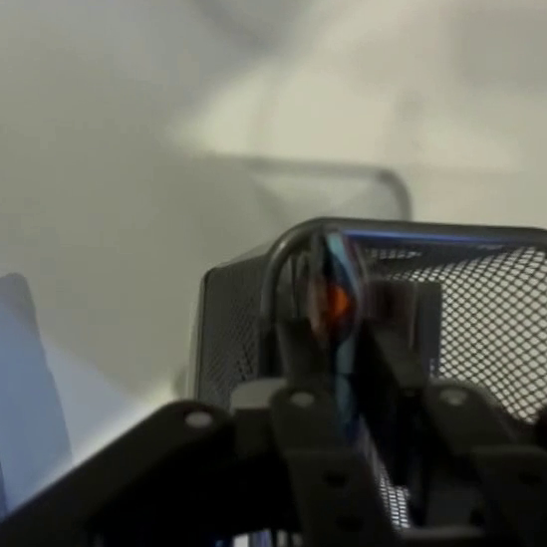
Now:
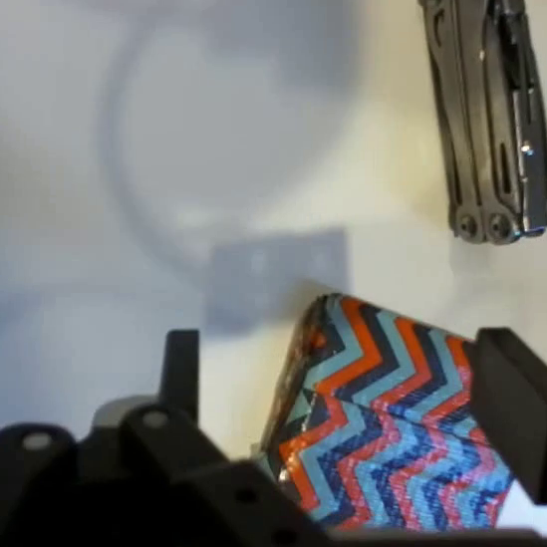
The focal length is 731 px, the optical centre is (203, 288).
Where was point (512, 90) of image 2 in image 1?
out of view
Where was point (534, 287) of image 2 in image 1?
out of view
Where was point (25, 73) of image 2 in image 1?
out of view
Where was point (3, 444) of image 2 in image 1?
on the gripper
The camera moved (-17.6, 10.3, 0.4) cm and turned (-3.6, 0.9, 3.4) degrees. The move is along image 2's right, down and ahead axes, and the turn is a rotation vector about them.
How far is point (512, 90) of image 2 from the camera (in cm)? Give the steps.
Same point in image 1: out of view, so can't triangulate
Depth ≈ 22.7 cm
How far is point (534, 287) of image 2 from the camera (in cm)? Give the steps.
Same point in image 1: out of view, so can't triangulate
Depth ≈ 28.2 cm
